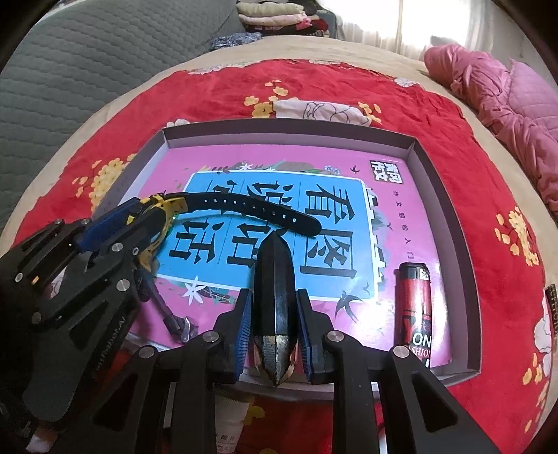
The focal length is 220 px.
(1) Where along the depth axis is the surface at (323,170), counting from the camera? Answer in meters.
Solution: It's about 0.190 m away.
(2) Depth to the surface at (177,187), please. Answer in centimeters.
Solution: Close to 19.2 cm.
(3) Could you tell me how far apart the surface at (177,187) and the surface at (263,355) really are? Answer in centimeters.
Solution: Best guess: 17.1 cm.
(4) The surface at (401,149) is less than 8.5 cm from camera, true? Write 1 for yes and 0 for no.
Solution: 0
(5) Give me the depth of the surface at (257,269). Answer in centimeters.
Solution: Roughly 12.3 cm.
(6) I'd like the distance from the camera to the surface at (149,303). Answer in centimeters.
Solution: That's 13.1 cm.
